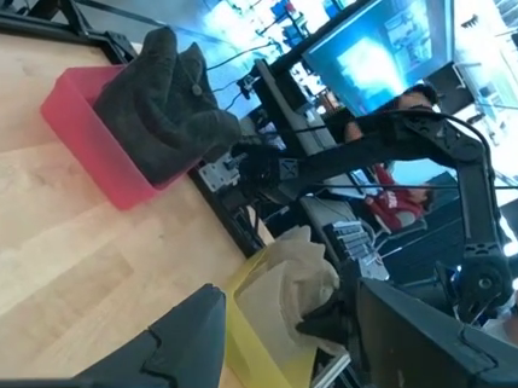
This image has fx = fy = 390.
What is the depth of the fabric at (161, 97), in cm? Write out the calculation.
Real size ≈ 17.5 cm
Endpoints: (133, 61), (209, 160)
Size in the image = √((209 − 133)² + (160 − 61)²) = 125 px
Distance = focal length × real size / size in the image = 390 × 17.5 / 125 = 54.6 cm
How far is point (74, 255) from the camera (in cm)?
42.8
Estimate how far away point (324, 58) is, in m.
1.104
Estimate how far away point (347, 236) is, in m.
1.147
